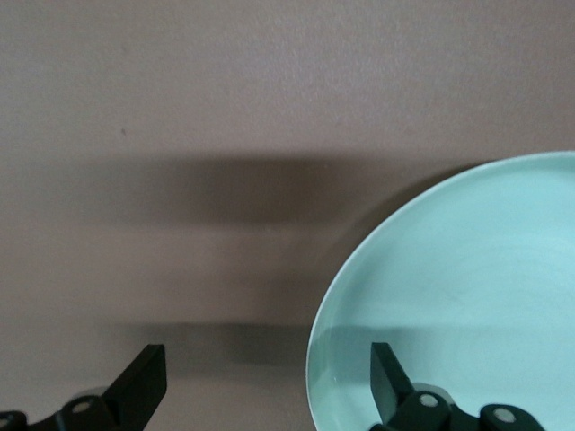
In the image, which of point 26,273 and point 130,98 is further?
point 26,273

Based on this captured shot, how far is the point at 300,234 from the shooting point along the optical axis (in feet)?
0.49

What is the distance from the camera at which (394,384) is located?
0.12 meters

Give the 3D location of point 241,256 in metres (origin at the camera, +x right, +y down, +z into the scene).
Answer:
(-0.021, 0.016, 0.153)

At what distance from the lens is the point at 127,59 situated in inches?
5.23

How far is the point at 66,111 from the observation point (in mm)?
139

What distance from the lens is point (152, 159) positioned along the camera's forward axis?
0.14 meters

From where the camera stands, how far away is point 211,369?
0.17m

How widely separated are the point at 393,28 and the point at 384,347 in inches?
4.86

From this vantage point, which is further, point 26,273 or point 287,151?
point 26,273

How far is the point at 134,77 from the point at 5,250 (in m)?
0.10

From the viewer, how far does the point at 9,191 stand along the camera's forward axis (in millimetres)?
149

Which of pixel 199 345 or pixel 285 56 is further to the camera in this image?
pixel 199 345

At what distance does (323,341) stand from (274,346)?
2.5cm

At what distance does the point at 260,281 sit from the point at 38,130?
0.367 feet

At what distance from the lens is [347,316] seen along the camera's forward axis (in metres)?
0.15

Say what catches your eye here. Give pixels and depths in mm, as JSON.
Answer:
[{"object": "pale green plate", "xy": [467, 296], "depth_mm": 152}]

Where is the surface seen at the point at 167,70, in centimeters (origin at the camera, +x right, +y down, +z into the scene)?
(-4.7, -5.7, 13.3)
